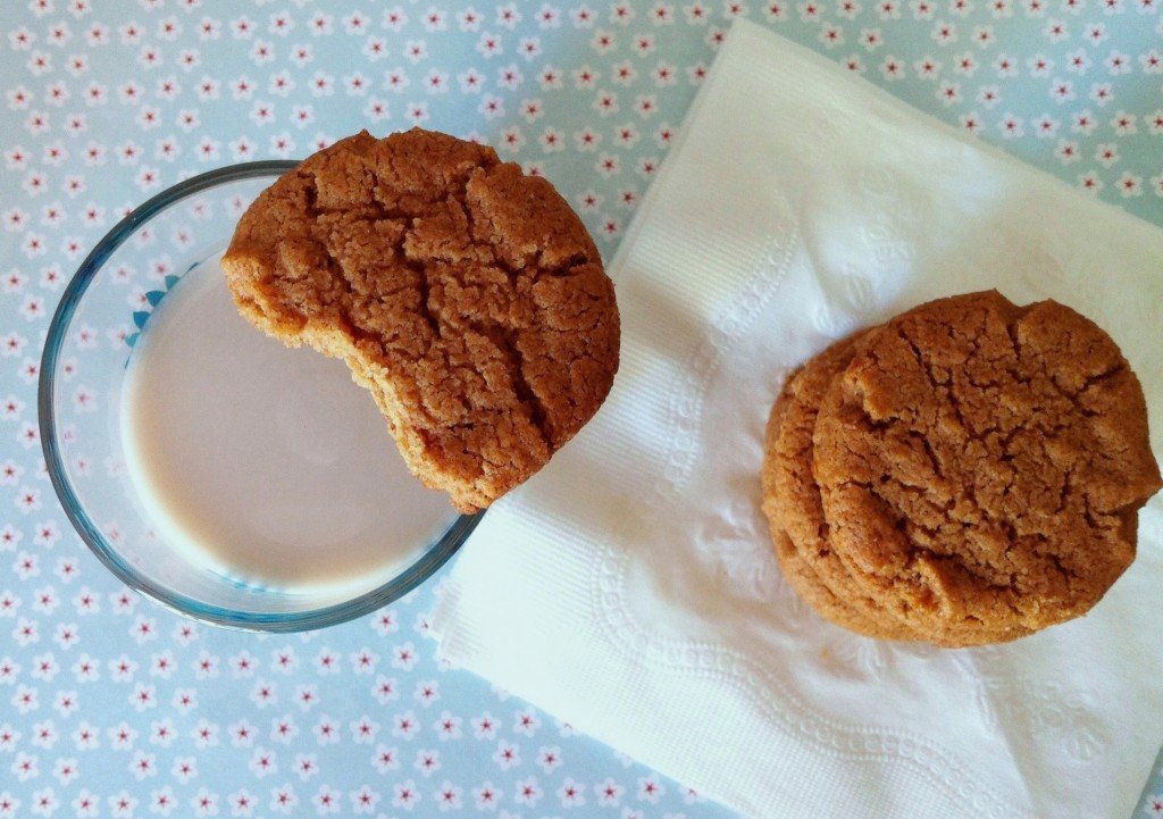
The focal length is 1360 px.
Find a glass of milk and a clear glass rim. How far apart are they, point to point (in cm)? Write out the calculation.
Glass of milk: pixel (224, 437), depth ≈ 23.3 cm
Clear glass rim: pixel (93, 529), depth ≈ 23.3 cm
Difference in the image plane ≈ 2.7 cm
Depth difference = 23.3 - 23.3 = 0.0 cm
Straight-line distance = sqrt(difference in the image plane^2 + depth difference^2) = sqrt(2.7^2 + 0.0^2) = 2.7 cm
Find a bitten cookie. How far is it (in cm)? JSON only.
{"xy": [438, 300], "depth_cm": 20.5}
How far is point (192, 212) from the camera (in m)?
0.24
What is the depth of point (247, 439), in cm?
23.3
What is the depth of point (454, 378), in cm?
20.4
